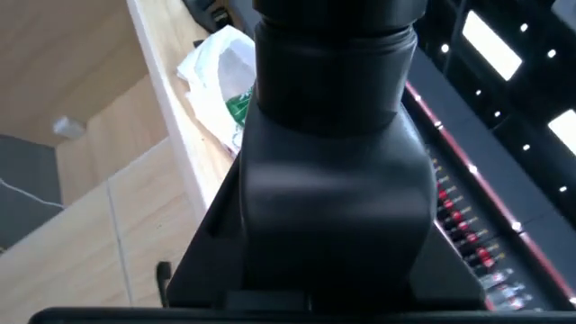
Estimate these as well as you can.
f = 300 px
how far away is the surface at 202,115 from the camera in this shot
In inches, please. 18.2 in.
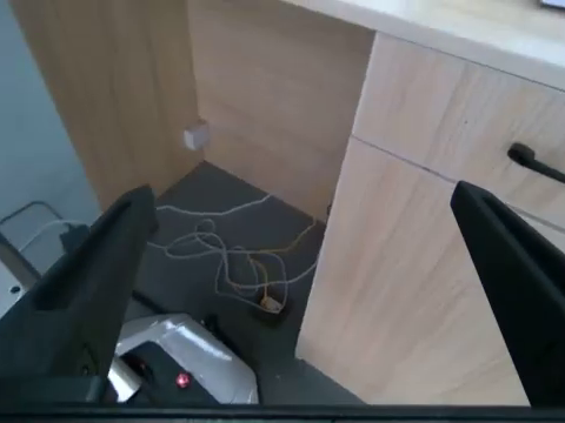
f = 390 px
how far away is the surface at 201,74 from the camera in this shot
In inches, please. 51.1 in.
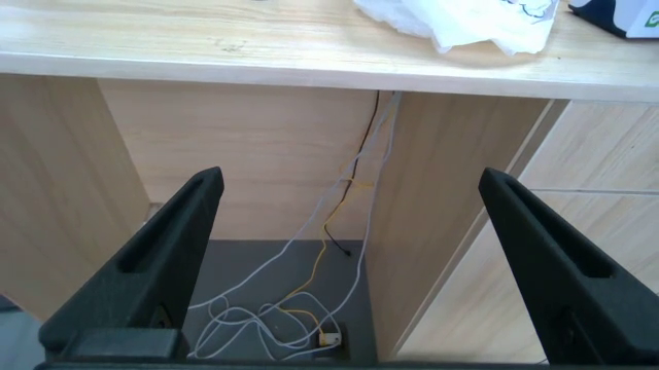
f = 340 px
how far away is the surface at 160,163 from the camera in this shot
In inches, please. 41.1 in.
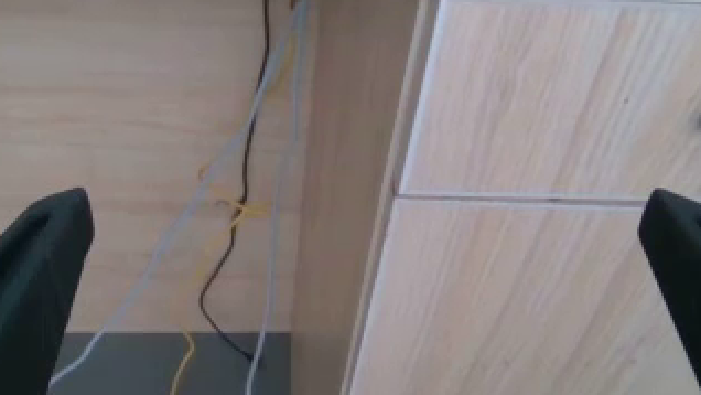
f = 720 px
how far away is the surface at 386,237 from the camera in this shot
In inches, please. 18.7 in.
